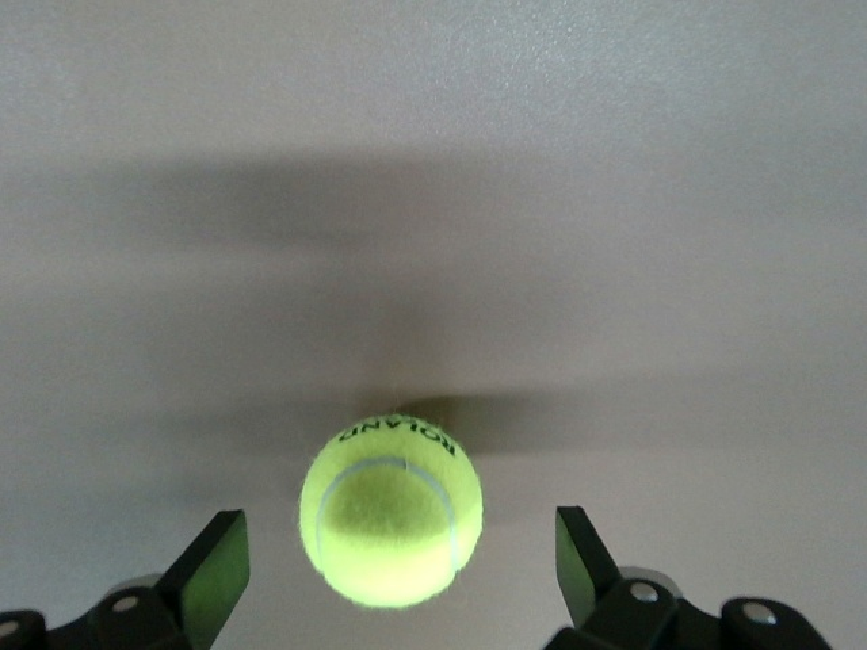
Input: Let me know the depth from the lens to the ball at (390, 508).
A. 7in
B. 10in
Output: A
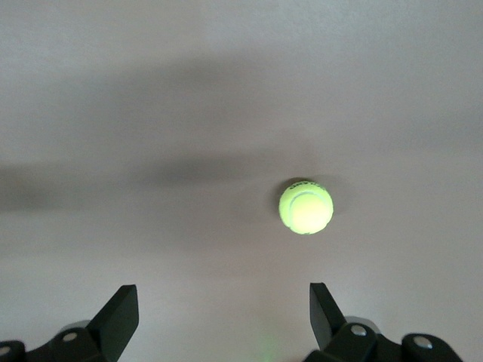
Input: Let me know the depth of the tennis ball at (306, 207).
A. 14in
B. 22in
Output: A
